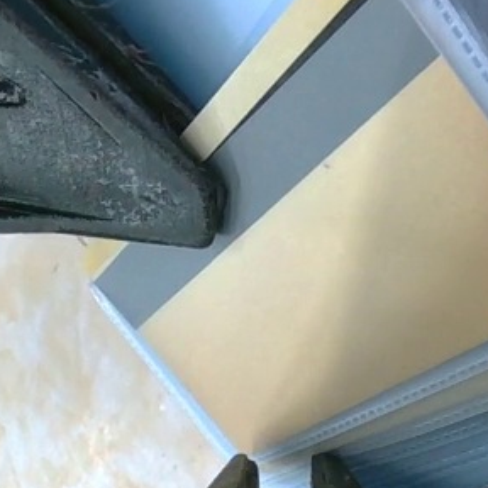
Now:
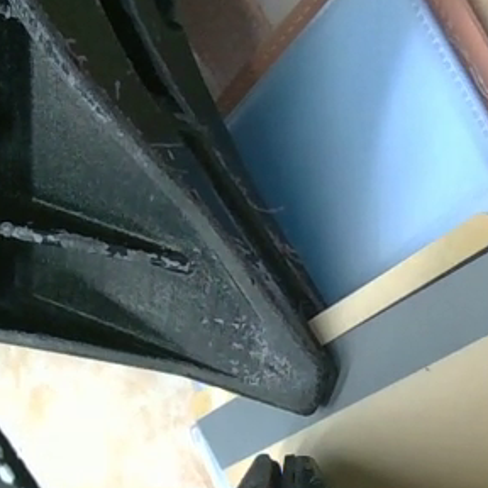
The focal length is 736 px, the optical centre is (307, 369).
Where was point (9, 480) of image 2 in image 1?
out of view
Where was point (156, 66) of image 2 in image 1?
moved
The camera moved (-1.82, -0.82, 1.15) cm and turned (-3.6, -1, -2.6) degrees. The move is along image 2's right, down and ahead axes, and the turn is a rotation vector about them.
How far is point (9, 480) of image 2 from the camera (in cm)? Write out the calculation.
Same point in image 1: out of view, so can't triangulate
Estimated depth: about 28.5 cm
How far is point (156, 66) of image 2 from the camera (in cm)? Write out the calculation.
Same point in image 1: it moved, so can't triangulate
Estimated depth: about 13.4 cm
